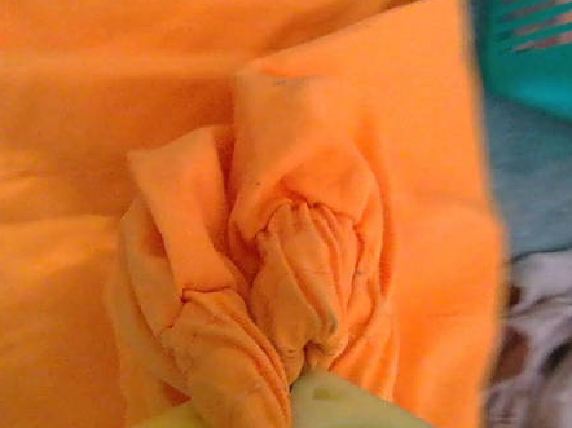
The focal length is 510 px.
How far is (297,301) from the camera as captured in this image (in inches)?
3.38

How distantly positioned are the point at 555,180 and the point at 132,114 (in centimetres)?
34.5

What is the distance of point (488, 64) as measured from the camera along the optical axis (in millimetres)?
317

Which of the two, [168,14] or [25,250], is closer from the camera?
[25,250]

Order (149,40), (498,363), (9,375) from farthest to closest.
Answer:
(498,363) > (149,40) > (9,375)

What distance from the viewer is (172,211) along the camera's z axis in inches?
3.69

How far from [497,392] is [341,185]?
1.007 feet

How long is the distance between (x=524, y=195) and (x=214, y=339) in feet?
1.150

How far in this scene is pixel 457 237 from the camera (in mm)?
210

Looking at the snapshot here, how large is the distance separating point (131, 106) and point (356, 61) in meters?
0.083

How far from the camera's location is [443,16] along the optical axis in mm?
212

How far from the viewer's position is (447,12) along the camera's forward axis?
0.214 meters

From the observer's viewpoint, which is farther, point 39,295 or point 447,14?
point 447,14

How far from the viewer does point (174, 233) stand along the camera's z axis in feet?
0.300

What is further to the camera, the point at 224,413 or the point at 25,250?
the point at 25,250

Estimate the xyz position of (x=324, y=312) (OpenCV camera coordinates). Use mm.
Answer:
(6, 16, 85)

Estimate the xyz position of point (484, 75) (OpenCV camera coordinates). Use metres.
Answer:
(0.124, -0.087, 0.324)

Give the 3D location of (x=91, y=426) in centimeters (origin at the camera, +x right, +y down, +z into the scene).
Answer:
(-6.9, 7.5, 17.6)

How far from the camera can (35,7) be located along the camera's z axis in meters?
0.164

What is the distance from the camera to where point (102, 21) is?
178 mm

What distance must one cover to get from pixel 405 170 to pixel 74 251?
5.00 inches

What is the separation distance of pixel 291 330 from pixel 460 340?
0.491 ft

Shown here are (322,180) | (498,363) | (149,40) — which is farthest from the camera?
(498,363)
